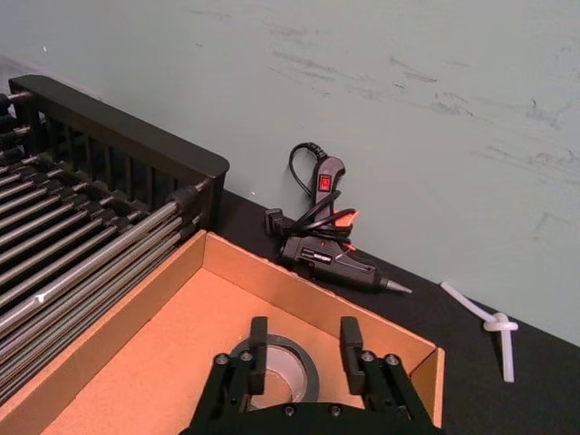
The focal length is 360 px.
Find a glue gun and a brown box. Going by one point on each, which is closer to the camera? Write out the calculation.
Glue gun: at (317, 249), depth ≈ 31.7 cm
Brown box: at (131, 376), depth ≈ 22.2 cm
Comparison: 22.2 < 31.7
Closer to the camera: brown box
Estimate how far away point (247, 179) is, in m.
0.388
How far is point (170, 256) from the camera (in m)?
0.255
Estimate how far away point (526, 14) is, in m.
0.231
